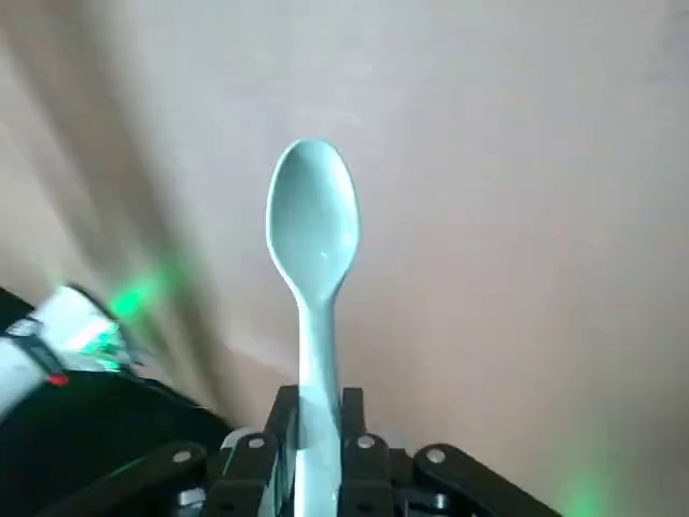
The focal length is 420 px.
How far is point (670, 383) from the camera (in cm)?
29.8
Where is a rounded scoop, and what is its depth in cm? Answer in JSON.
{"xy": [312, 218], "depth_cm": 15.0}
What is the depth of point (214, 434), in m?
0.907
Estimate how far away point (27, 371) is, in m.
0.756
